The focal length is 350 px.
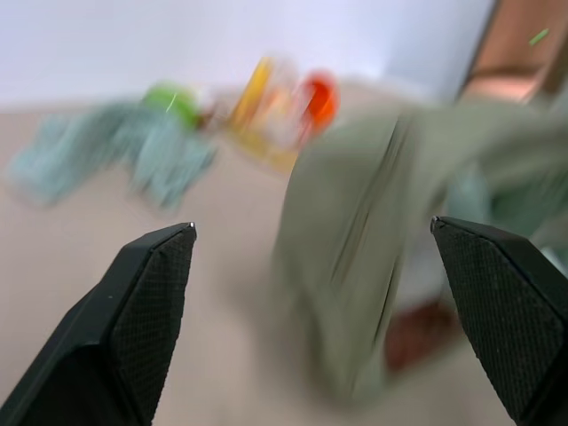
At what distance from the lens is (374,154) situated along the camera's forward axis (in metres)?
0.16

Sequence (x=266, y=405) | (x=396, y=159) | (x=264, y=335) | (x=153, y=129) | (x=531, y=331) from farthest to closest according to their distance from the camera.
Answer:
(x=153, y=129) > (x=264, y=335) > (x=266, y=405) > (x=396, y=159) > (x=531, y=331)

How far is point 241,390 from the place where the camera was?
0.20m

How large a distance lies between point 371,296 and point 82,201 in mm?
282

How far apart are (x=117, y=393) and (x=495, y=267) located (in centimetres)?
7.8

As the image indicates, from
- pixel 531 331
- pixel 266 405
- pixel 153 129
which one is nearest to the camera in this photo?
pixel 531 331

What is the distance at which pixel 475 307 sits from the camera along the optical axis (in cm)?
8.2

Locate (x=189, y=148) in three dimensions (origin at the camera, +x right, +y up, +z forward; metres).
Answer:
(-0.105, 0.072, 0.392)

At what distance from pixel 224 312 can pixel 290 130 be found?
0.25m

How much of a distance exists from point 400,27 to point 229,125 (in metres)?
0.64

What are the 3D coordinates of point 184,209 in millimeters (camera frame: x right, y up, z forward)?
(-93, 4, 330)

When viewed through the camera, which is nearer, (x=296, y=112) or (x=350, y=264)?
(x=350, y=264)

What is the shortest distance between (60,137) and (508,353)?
0.41 meters

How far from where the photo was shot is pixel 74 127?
0.36 metres

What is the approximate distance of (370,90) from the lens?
74.7cm

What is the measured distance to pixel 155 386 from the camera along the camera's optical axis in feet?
0.24

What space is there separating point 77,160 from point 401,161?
13.56 inches

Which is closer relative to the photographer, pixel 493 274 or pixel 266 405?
pixel 493 274

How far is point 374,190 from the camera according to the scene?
0.16 metres

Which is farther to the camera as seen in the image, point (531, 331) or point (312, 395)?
point (312, 395)

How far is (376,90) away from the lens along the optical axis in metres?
0.74

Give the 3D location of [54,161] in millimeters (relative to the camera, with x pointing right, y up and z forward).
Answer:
(-228, 52, 348)

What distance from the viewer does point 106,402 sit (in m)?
0.06
